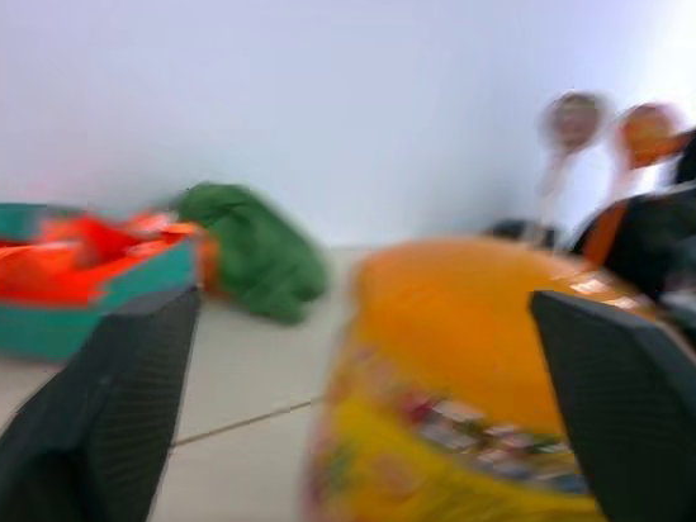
Question: Between pixel x=188, y=354 and pixel x=36, y=412, which is at greater depth?
Answer: pixel x=188, y=354

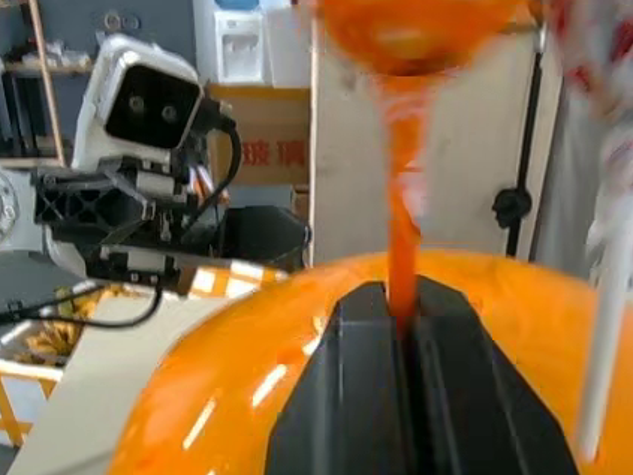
Question: Between pixel x=168, y=200 and pixel x=512, y=393, which is at greater depth?
Answer: pixel x=168, y=200

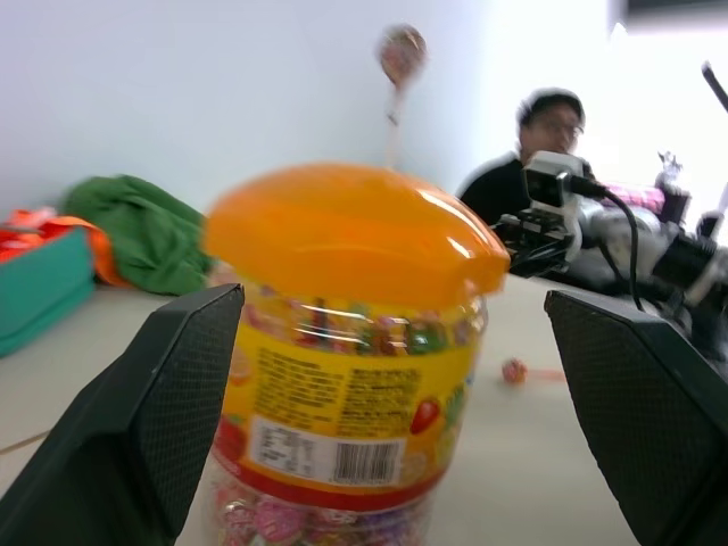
Question: Between pixel x=233, y=522 and pixel x=589, y=297, which is at greater depth?
Answer: pixel x=233, y=522

